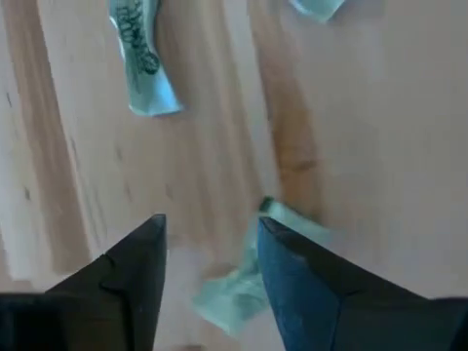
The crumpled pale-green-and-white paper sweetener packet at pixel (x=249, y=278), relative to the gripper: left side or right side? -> Right.
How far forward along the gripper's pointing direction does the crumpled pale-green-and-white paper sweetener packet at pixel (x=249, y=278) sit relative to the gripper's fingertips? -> 13 mm.
